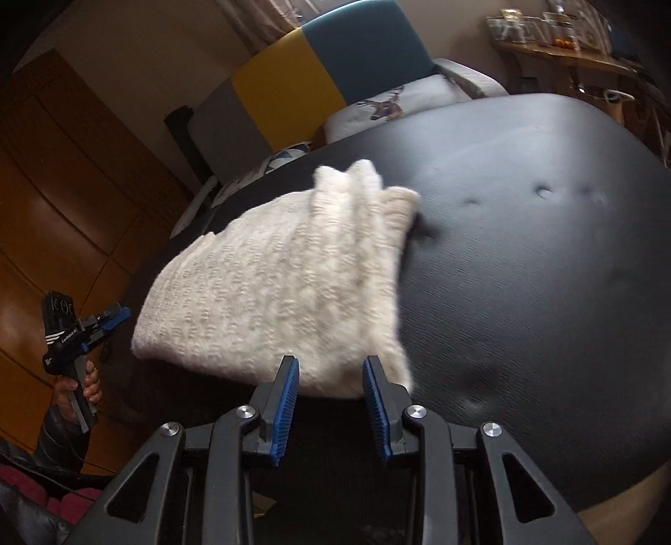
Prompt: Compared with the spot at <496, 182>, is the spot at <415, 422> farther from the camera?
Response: no

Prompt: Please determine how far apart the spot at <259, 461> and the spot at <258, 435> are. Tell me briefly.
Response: Roughly 0.3 inches.

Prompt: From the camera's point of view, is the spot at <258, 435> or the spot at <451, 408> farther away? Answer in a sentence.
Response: The spot at <451, 408> is the farther one.

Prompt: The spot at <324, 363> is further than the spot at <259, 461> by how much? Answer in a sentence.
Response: The gap is 3.4 inches.

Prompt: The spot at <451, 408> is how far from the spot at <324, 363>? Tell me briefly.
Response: Close to 3.2 inches.

